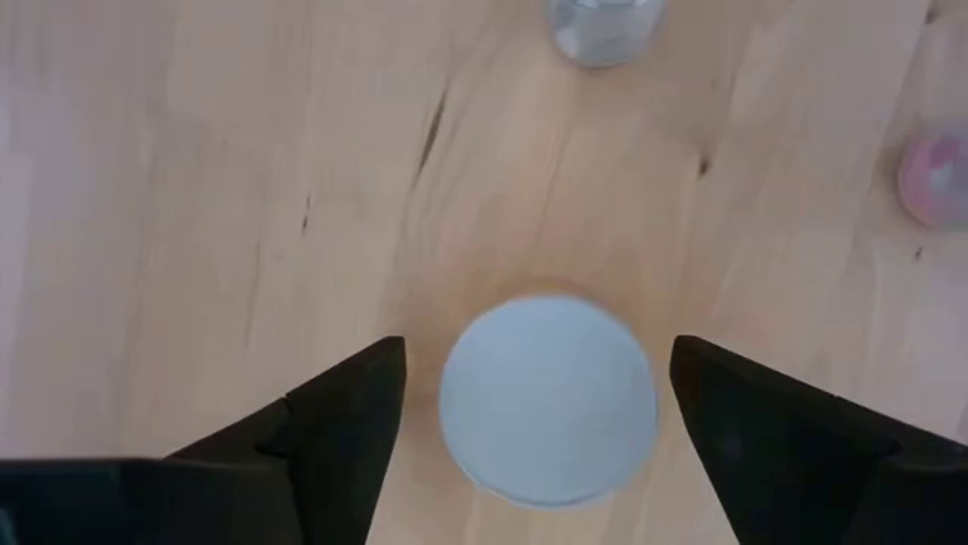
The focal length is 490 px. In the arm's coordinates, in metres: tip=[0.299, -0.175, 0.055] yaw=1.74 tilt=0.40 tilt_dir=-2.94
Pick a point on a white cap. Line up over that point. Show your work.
White cap: at (551, 397)
Spot straight below the gripper: (533, 363)
Gap right in the picture ≈ 0.002 m
Gap up in the picture ≈ -0.004 m
Picture right, in the arm's axes = (cos(yaw), sin(yaw)) = (cos(1.74), sin(1.74)) = (-0.168, 0.986)
Picture up, in the arm's axes = (-sin(yaw), cos(yaw)) = (-0.986, -0.168)
Move = gap right * picture right + gap up * picture up = 0.002 * (-0.168, 0.986) + (-0.004) * (-0.986, -0.168) = (0.004, 0.003) m
Target = tip + move = (0.299, -0.175) + (0.004, 0.003) = (0.303, -0.172) m
Length of the move = sqrt(0.004^2 + 0.003^2) = 0.005 m
Lined up before moving (within 0.02 m)? 0.005 < 0.02, so yes
